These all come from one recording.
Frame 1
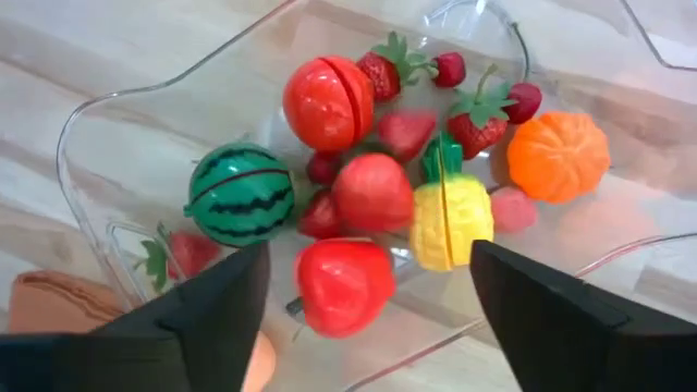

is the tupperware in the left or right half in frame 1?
left
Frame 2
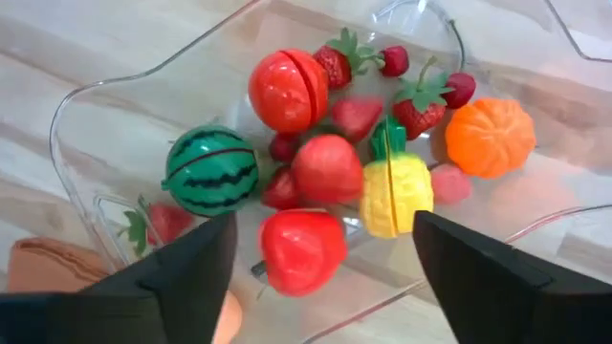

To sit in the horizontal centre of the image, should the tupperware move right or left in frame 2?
right
